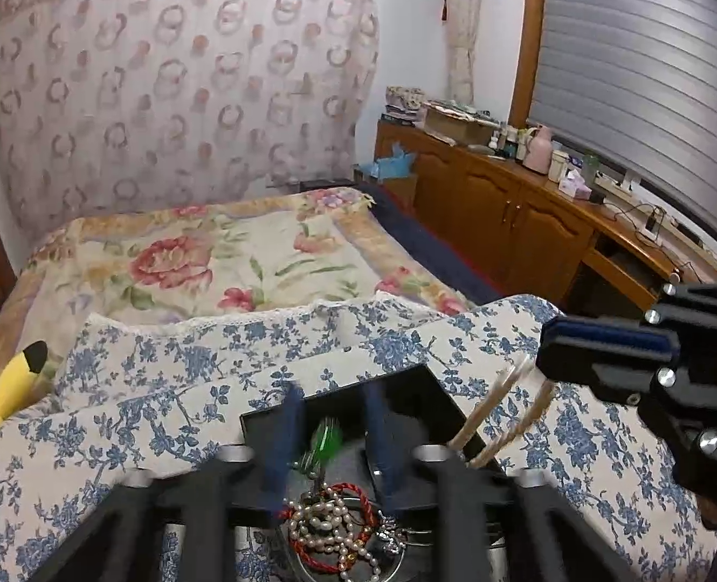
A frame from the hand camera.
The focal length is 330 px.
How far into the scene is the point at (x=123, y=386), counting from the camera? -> I'd estimate 0.43 m.
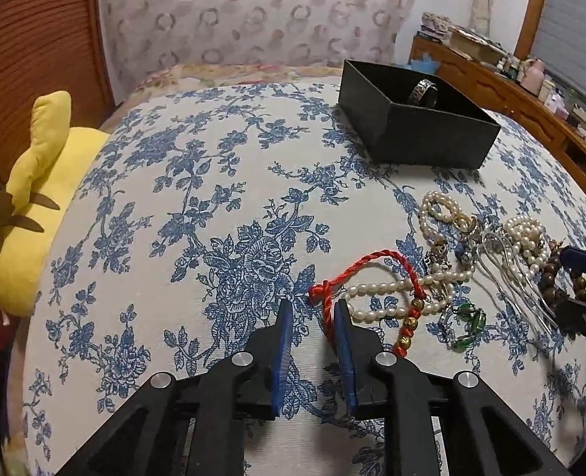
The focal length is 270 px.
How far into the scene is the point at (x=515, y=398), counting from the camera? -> I'd estimate 0.09 m.
